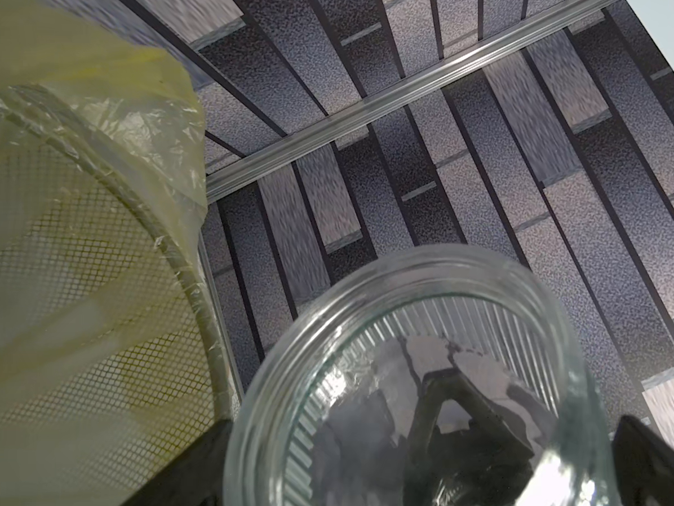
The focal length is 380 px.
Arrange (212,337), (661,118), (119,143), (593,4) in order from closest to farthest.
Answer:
(119,143) → (212,337) → (661,118) → (593,4)

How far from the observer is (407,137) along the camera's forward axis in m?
0.732

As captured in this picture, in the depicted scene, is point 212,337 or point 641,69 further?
point 641,69

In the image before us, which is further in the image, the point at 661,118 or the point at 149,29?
the point at 661,118

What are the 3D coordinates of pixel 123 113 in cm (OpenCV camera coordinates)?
(-9.7, -6.3, 20.1)

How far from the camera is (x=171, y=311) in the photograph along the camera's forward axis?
250 mm

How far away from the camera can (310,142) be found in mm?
791

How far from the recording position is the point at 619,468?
8.3 centimetres

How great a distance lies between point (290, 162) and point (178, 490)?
0.772m

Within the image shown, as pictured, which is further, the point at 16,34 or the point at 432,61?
the point at 432,61

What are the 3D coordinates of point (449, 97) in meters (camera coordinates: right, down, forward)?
(0.226, -0.292, 0.709)

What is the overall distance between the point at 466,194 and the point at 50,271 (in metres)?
0.596

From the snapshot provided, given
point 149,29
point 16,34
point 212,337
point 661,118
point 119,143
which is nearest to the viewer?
point 16,34

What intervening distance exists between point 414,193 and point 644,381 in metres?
0.494

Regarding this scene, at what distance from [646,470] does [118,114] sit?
233mm

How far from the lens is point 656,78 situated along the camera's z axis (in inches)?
22.38

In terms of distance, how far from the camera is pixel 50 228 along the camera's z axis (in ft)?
0.772

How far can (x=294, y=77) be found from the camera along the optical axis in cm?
63.8

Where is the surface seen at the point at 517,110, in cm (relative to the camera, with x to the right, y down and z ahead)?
(34.8, -25.7, 65.7)

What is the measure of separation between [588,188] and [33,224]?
27.87 inches

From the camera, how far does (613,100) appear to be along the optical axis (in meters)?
0.594

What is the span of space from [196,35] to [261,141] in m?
0.273

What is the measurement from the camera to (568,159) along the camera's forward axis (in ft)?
2.014
